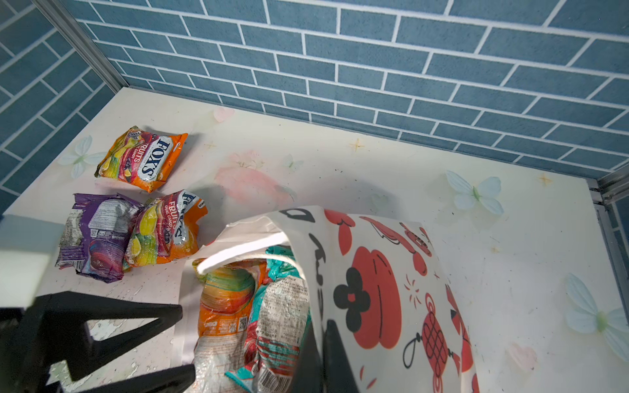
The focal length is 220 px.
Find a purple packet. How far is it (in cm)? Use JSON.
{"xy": [101, 220], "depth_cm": 36.3}
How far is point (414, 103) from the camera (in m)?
0.43
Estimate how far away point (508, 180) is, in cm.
44.4
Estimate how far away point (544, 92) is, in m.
0.36
